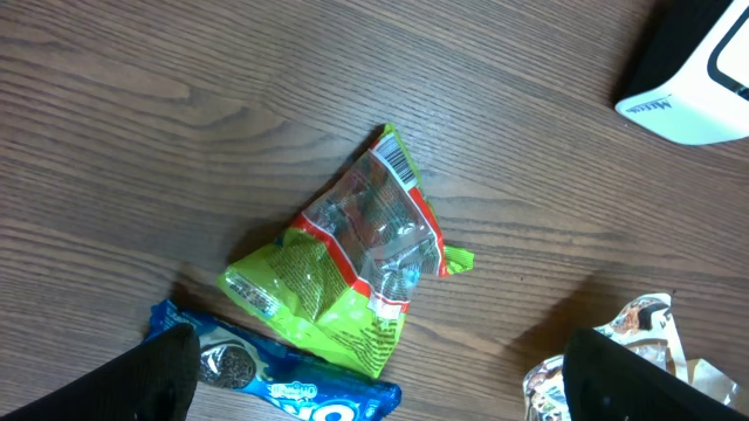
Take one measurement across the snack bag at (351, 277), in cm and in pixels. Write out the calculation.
True size ≈ 14.2 cm
Edges: (285, 337), (430, 207)
Apparent size = √((430 - 285)² + (337 - 207)²) = 195 px
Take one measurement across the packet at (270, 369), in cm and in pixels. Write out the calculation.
True size ≈ 4.2 cm
Edges: (260, 397), (280, 343)
Apparent size = √((280 - 260)² + (397 - 343)²) = 58 px
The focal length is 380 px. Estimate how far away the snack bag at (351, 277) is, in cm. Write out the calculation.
Distance = focal length × true size / apparent size = 380 × 14.2 / 195 = 27.7 cm
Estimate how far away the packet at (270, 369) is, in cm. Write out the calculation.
Distance = focal length × true size / apparent size = 380 × 4.2 / 58 = 27.5 cm
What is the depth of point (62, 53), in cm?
24.3
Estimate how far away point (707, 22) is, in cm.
24.7
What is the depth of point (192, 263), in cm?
27.8
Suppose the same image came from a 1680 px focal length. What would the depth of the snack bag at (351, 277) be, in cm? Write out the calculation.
Distance = focal length × true size / apparent size = 1680 × 14.2 / 195 = 122.3 cm
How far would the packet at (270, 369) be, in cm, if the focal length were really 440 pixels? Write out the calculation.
Distance = focal length × true size / apparent size = 440 × 4.2 / 58 = 31.9 cm
